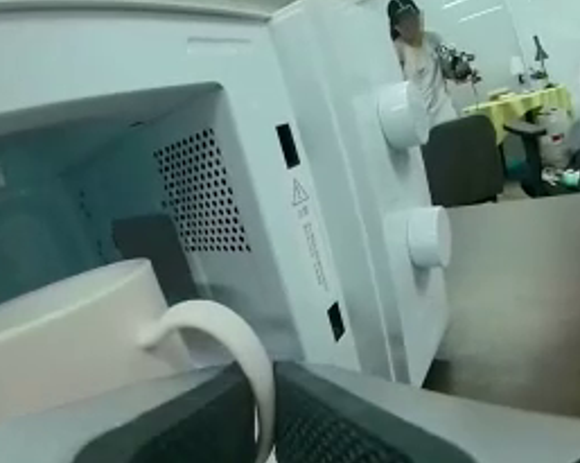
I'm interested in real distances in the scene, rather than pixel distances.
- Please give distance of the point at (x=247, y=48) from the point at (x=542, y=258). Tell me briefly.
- About 0.366 m apart.
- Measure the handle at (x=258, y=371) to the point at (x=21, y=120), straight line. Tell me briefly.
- 0.110 m or so.
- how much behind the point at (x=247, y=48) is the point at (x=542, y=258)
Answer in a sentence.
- It's 0.181 m farther away.
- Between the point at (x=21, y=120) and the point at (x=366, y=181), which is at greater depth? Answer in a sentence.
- I'd go with the point at (x=366, y=181).
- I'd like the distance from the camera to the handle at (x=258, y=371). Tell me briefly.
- Close to 0.102 m.
